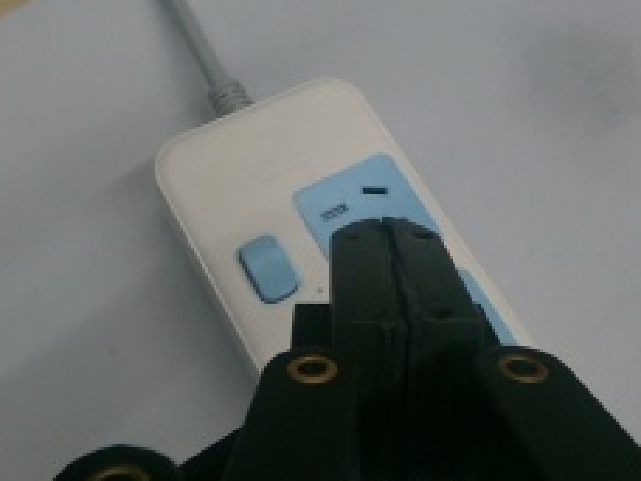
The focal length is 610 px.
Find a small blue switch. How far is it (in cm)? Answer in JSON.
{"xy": [271, 268], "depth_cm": 16.6}
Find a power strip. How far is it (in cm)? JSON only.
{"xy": [220, 175], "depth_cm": 17.6}
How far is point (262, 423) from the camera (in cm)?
6.3
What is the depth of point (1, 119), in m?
0.207
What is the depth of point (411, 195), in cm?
18.0
